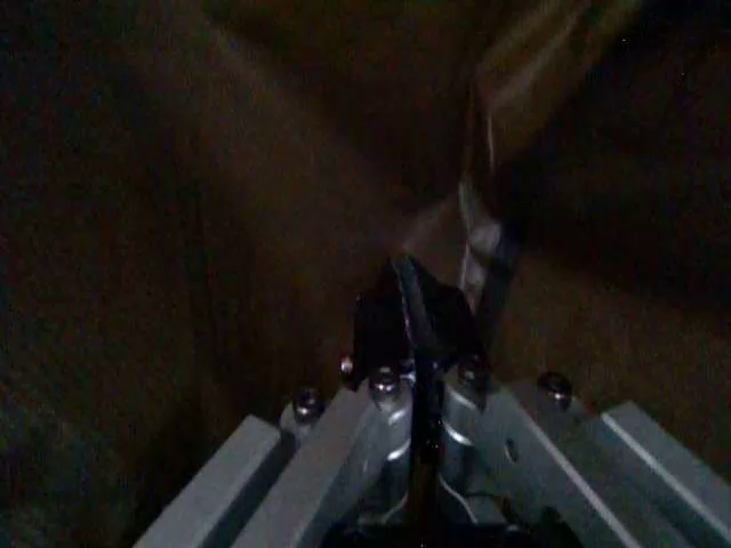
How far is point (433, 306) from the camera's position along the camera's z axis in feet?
0.373
